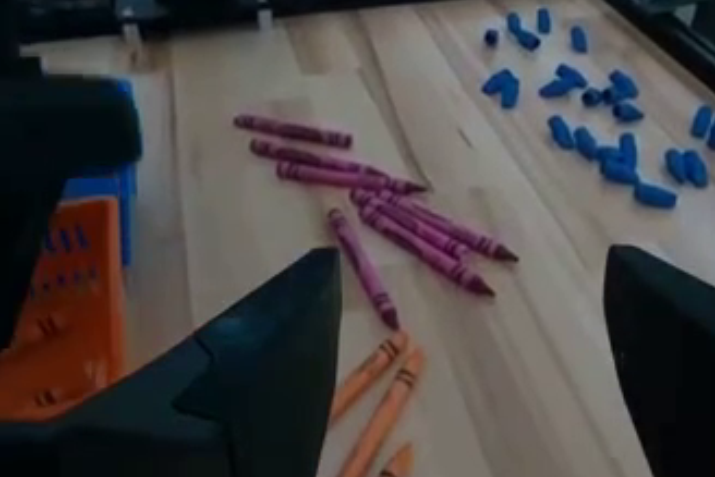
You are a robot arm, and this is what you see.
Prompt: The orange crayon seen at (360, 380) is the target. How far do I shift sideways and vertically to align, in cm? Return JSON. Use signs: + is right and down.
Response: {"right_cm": -3.1, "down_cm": 15.2}

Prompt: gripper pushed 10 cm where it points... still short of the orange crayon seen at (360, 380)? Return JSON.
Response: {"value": true}

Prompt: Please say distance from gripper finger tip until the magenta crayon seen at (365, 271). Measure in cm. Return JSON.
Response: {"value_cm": 26.6}

